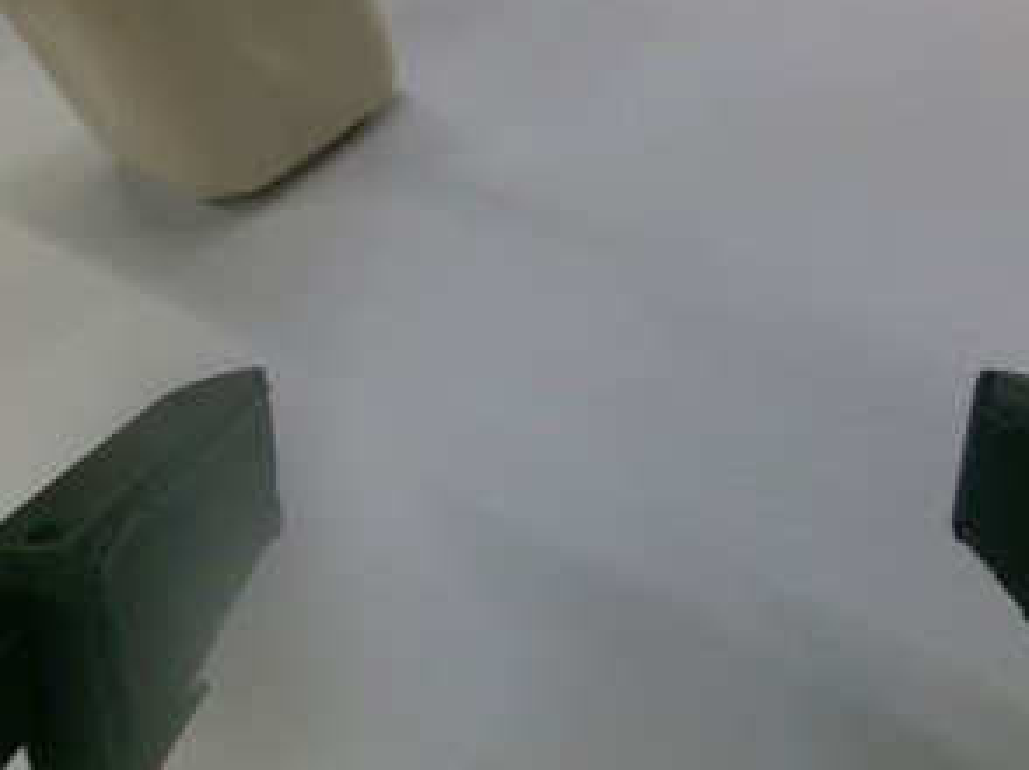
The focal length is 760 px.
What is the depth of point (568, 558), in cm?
13.8
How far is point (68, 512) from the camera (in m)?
0.06
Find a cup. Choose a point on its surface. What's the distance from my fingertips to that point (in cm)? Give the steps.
Where the fingertips would meet: at (605, 393), depth ≈ 11.2 cm
Cup: at (197, 43), depth ≈ 18.2 cm
Ahead = object depth - fingertip depth = 18.2 - 11.2 = 7.0 cm
Right of the fingertips ≈ -9.2 cm
Down from the fingertips ≈ -8.0 cm
Distance = sqrt(ahead^2 + right^2 + down^2) = sqrt(7.0^2 + (-9.2)^2 + (-8.0)^2) = 14.1 cm
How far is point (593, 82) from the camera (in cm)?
23.9
